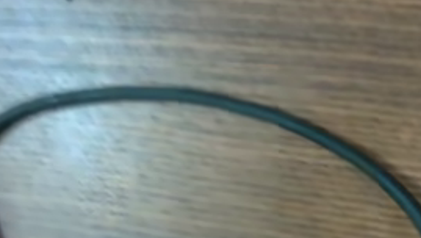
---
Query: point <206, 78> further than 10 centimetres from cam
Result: yes
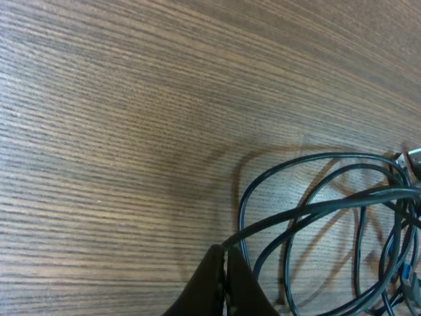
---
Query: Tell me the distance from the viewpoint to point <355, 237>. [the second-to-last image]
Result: 12.5 centimetres.
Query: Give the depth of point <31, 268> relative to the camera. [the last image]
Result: It's 12.7 centimetres away.
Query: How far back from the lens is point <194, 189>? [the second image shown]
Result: Around 15.1 centimetres.
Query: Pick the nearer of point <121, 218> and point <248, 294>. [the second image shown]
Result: Looks like point <248, 294>.
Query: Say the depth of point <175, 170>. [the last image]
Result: It's about 14.6 centimetres away.
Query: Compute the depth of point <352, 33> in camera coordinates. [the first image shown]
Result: That's 12.9 centimetres.
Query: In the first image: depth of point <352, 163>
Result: It's 12.6 centimetres away.
